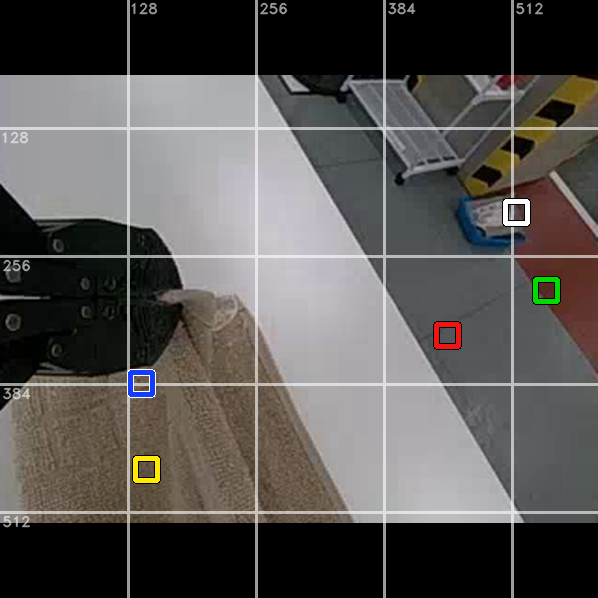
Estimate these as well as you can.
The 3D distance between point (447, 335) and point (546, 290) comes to 0.74 m.
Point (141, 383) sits 0.27 m from the camera.
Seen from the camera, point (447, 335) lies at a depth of 1.48 m.
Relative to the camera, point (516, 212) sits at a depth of 1.76 m.
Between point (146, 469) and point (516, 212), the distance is 1.91 m.
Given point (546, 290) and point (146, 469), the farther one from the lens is point (546, 290).
